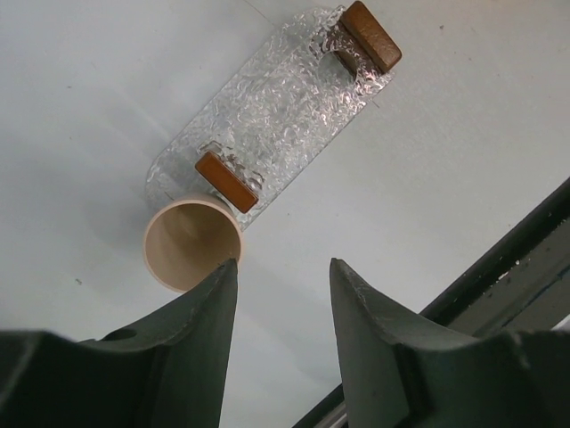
<question>How much distance lies between pixel x=529, y=209 and pixel x=93, y=107, point to point in mm? Roughly is fine. Spell it out.</question>
<answer>Five hundred twelve millimetres.</answer>
<question>Find out if pixel x=84, y=308 is farther than 300 millimetres from the camera</question>
<answer>Yep.</answer>
<question>Check if pixel x=93, y=107 is closer to camera than pixel x=529, y=209.</question>
<answer>Yep.</answer>
<question>How much extra depth does pixel x=512, y=312 have over pixel x=159, y=234 in mm? Roughly is fine. Spell it out.</question>
<answer>One hundred fifty-seven millimetres.</answer>
<question>What is the distance between the camera and pixel x=193, y=83 in mm? Roughly is fine. Spell it out.</question>
<answer>Three hundred forty-five millimetres.</answer>
<question>Camera distance of pixel x=13, y=204 in mm? Roughly is fine. Spell it out.</question>
<answer>Three hundred forty-seven millimetres.</answer>
